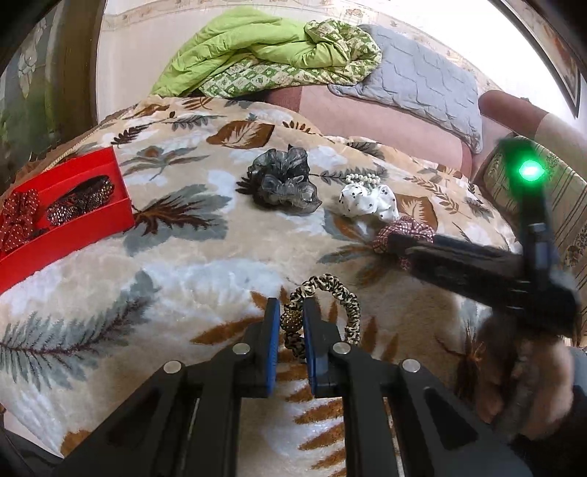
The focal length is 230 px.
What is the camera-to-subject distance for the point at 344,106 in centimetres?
56.0

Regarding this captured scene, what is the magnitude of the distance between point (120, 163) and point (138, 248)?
0.26 m

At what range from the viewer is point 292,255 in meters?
0.22

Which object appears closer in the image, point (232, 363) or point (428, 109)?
point (232, 363)

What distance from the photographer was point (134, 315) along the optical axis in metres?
0.13

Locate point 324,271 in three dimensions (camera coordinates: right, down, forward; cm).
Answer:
(3.1, 2.5, 21.7)

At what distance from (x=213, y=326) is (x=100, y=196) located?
0.702ft

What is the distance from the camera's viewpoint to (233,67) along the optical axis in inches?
20.99

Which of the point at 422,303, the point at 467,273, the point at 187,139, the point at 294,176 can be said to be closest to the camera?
the point at 467,273

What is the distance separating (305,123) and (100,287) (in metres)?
0.57

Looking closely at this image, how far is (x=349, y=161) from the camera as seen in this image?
46.4 cm

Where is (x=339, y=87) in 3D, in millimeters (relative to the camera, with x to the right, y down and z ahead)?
(141, -470, 539)

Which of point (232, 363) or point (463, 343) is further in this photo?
point (463, 343)

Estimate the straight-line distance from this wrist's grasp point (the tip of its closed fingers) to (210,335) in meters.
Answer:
0.06

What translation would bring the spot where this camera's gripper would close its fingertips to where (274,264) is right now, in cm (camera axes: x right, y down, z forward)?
(-1.5, -1.9, 7.1)

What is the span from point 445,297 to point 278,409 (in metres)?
0.20

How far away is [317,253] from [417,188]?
377 millimetres

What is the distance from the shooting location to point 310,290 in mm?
140

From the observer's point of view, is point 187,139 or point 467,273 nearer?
point 467,273

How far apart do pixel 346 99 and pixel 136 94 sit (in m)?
0.94

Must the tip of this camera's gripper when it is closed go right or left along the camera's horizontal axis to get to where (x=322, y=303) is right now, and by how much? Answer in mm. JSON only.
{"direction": "right", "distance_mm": 26}

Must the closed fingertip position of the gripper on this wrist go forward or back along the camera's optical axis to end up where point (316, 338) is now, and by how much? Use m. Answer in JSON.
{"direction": "back", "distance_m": 0.048}

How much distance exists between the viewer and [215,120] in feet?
1.44

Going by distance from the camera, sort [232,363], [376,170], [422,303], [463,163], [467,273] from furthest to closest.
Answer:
[463,163] → [376,170] → [422,303] → [467,273] → [232,363]

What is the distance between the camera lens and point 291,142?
1.492 feet

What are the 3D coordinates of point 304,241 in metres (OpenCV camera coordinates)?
(0.014, -0.005, 0.246)

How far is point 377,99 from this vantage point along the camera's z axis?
54.5 cm
